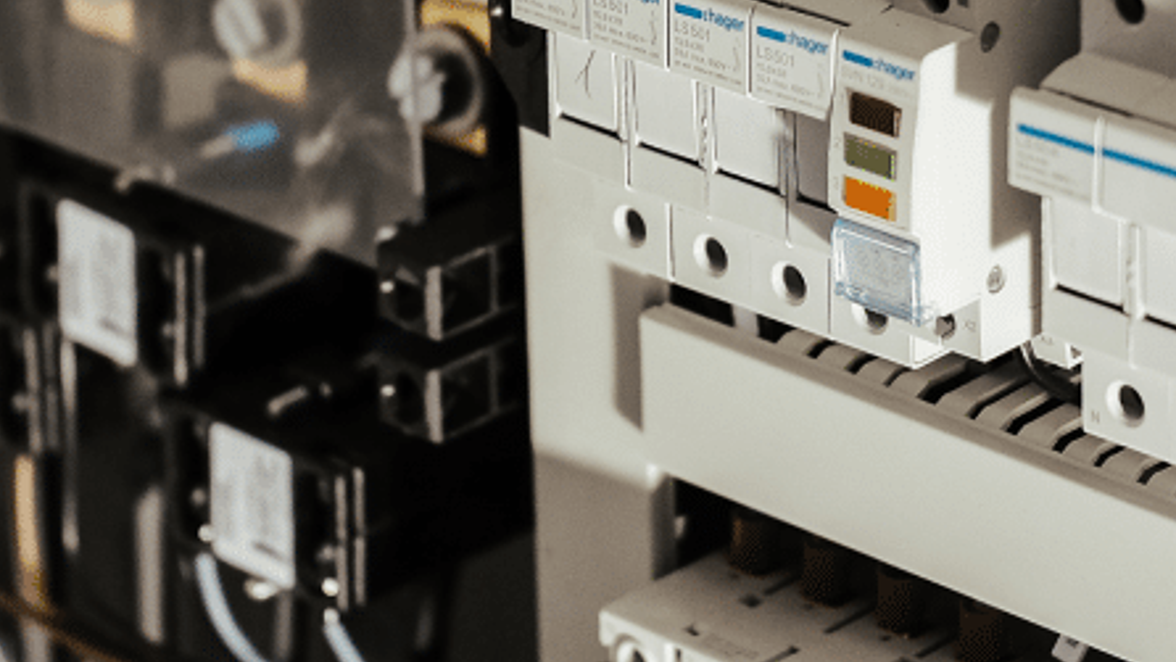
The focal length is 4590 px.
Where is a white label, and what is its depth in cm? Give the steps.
Pixel: (251, 505)
Endpoints: (225, 423), (278, 589)
Size in the image = √((278 − 225)² + (589 − 423)²) = 174 px
Physical size ≈ 3.2 cm
Distance = focal length × physical size / size in the image = 4590 × 3.2 / 174 = 84.4 cm
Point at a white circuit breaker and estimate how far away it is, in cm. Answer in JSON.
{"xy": [810, 46], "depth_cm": 68.0}
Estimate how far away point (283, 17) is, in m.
0.818
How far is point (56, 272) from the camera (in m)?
0.900
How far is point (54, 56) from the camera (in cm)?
87.2
